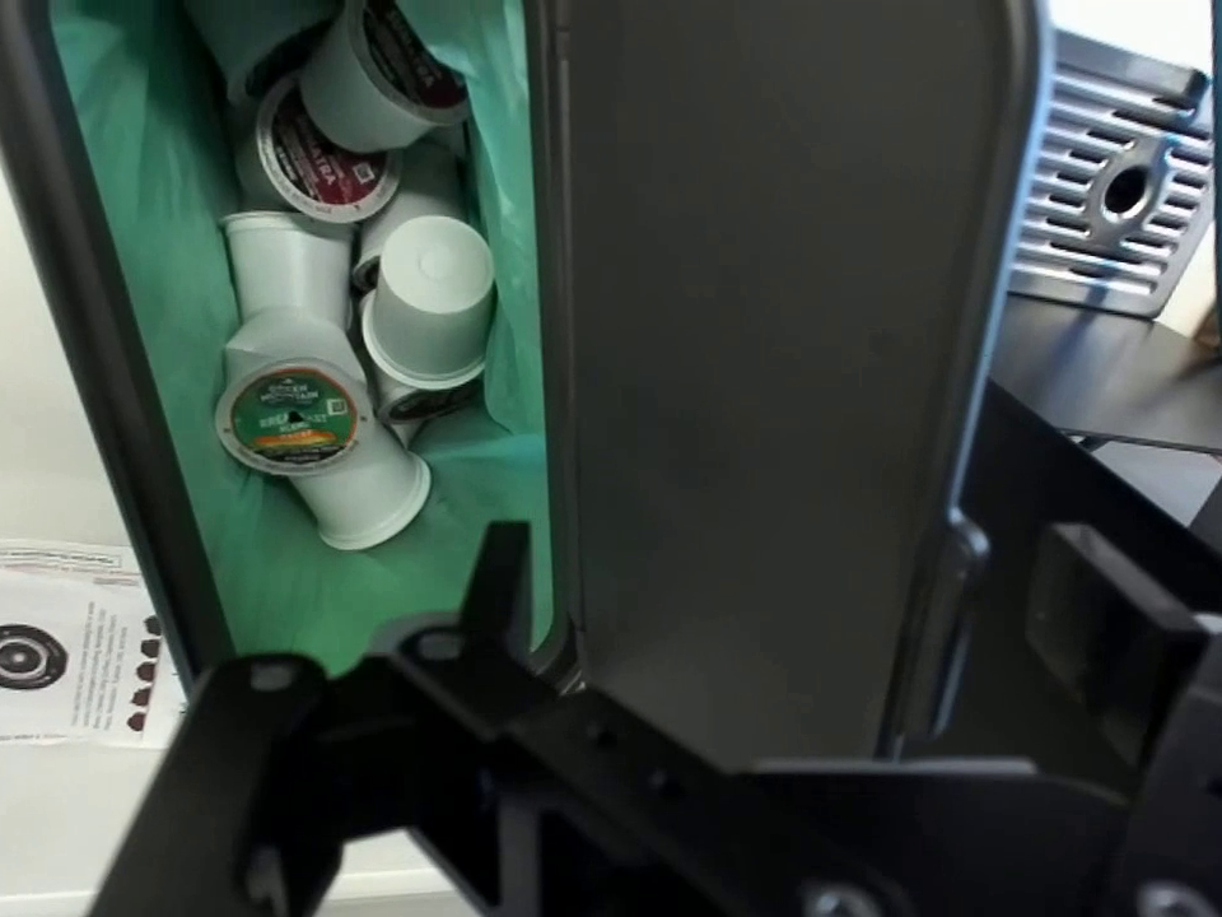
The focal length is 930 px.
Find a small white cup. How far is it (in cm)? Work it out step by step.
Position in the image: (429, 307)
Edge pixels: (413, 387), (444, 218)
Size in pixels = sqrt((444 - 413)**2 + (387 - 218)**2) = 172 px
Actual size ~ 6.1 cm
Distance = focal length * actual size / size in pixels = 930 * 6.1 / 172 = 33.0 cm
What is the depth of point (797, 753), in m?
0.205
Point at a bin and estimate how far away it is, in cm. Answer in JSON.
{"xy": [102, 93], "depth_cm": 21.1}
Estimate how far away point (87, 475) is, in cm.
44.7
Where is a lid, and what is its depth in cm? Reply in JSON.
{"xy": [334, 182], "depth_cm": 31.9}
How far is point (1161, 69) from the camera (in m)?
0.429
